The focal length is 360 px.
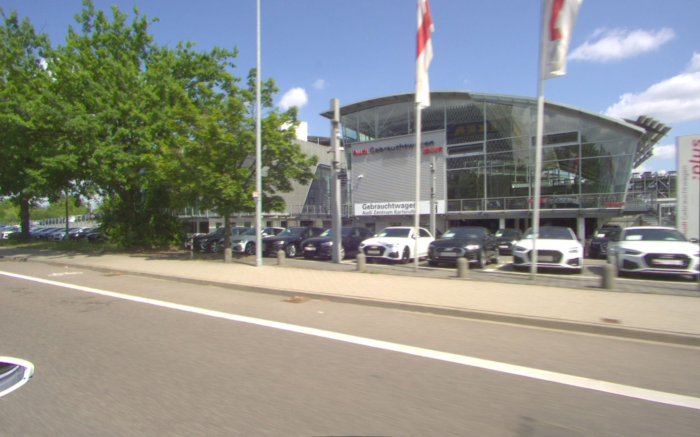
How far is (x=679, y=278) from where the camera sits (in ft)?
32.2

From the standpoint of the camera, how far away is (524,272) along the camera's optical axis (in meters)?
10.6

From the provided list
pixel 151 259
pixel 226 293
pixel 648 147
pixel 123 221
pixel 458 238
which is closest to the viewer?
pixel 226 293

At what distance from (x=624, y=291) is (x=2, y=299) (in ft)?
42.0

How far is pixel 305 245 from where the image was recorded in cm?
1476

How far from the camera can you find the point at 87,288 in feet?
29.1

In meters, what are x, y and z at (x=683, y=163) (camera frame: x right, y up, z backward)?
(11.50, 2.05, -12.36)

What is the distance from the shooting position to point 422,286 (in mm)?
7973

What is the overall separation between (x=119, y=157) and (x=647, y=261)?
18.7 metres

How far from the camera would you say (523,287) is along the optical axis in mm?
7557

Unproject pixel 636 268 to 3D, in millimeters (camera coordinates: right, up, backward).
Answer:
(7272, -1061, -9100)

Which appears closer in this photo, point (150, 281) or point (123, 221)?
point (150, 281)

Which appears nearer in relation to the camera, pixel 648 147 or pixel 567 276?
pixel 567 276

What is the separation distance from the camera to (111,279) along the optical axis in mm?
10441

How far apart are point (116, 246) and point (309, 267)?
13.2 metres

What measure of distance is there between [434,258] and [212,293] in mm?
6892

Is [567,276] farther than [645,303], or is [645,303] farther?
[567,276]

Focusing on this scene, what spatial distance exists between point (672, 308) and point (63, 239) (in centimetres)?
3084

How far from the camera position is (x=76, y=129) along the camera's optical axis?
1477 centimetres

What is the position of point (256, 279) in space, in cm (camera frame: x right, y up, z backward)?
(-250, -139, -950)

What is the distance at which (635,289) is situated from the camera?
7301 mm

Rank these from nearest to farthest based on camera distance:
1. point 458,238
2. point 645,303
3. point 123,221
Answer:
point 645,303 → point 458,238 → point 123,221

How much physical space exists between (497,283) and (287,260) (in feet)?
27.9
